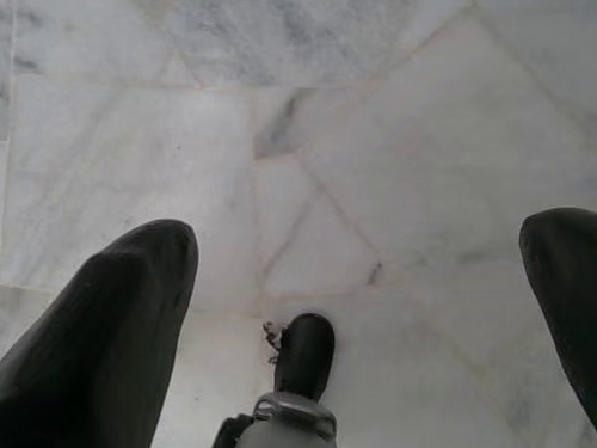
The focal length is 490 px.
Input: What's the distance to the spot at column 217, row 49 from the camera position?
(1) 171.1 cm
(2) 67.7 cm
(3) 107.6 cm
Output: 2
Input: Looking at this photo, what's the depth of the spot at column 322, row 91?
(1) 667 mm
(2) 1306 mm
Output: 1
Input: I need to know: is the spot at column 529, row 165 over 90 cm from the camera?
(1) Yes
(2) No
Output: 2
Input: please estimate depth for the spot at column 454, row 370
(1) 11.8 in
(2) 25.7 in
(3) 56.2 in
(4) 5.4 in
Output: 2
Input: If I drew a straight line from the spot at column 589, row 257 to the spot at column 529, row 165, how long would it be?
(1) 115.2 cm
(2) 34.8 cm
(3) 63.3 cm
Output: 3
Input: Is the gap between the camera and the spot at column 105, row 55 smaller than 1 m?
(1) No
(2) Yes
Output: 2
